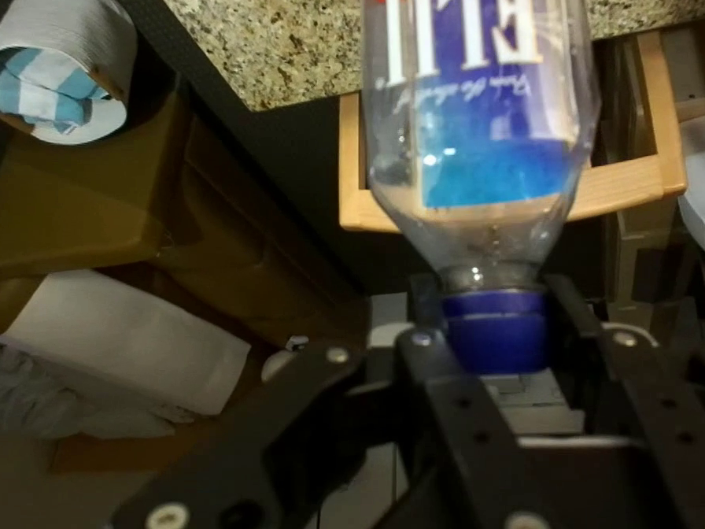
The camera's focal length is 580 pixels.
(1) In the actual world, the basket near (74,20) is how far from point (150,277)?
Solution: 1.00 m
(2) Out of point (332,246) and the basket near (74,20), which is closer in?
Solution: the basket near (74,20)
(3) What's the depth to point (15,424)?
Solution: 3.11 m
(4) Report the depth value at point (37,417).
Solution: 3.14 m
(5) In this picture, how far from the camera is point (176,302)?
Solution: 2.46 m
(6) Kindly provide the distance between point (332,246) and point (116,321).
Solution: 1.00 m
